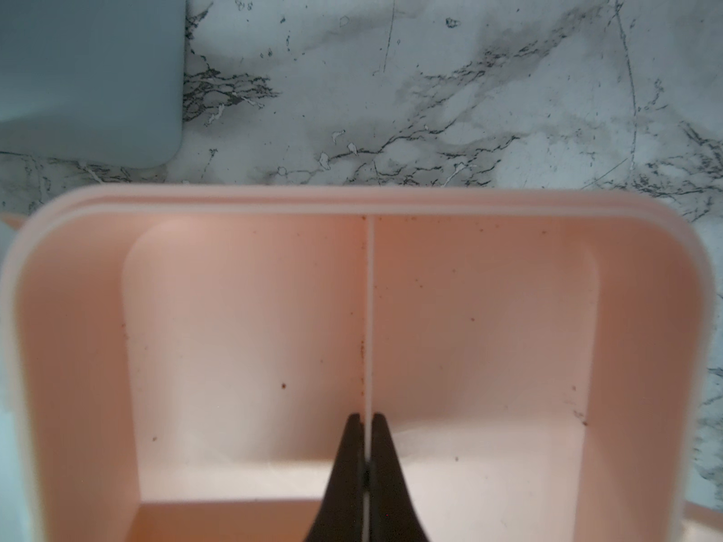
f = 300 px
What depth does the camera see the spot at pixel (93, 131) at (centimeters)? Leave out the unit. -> 12.5
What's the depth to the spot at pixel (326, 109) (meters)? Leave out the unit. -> 0.186
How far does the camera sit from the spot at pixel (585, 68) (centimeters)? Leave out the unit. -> 18.6
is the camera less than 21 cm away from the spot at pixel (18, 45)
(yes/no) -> Yes
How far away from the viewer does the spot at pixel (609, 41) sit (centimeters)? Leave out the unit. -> 18.4
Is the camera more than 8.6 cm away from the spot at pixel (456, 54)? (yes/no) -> Yes
